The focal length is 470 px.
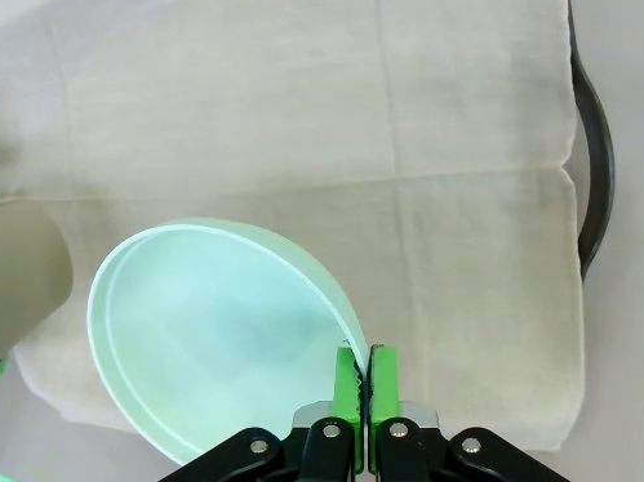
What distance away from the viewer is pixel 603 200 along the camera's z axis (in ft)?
0.67

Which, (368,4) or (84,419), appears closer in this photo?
(368,4)

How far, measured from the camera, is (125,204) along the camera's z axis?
0.933ft

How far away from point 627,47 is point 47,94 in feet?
1.21

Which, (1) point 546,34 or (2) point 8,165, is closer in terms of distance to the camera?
(1) point 546,34

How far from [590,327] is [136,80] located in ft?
1.05

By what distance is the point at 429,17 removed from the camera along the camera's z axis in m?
0.22

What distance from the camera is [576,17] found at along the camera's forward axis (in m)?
0.22

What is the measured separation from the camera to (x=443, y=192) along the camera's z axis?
0.24 metres

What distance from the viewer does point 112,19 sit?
25.1 centimetres

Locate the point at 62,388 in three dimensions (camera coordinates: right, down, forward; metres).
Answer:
(-0.205, 0.114, 0.316)

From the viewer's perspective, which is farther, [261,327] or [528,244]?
[528,244]

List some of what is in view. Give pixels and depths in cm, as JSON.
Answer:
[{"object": "bowl", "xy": [212, 339], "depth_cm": 18.6}, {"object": "mat", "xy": [329, 93], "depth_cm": 24.5}]

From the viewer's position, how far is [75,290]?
0.31 metres

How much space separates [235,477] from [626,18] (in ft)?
0.96

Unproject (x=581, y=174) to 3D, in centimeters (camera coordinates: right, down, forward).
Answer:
(14.5, -3.8, 23.4)

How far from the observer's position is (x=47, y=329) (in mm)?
312

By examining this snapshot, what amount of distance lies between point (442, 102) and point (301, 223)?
0.337ft
